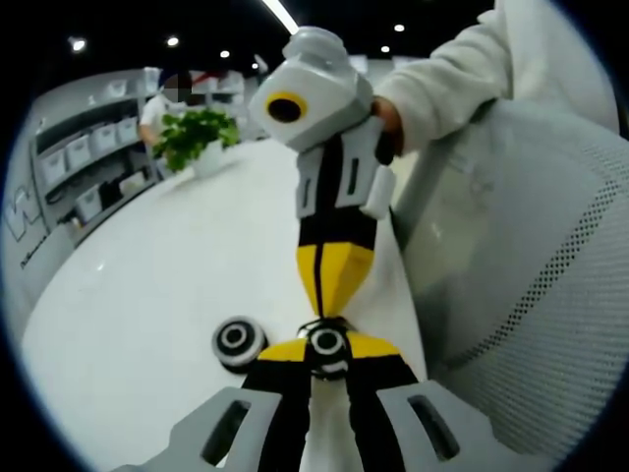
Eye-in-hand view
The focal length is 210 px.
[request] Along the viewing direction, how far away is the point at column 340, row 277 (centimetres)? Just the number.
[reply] 11.7
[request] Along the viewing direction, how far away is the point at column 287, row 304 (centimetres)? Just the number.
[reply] 17.8
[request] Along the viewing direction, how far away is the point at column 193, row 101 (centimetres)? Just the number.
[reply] 224.3
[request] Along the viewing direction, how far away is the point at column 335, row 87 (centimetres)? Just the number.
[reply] 9.9
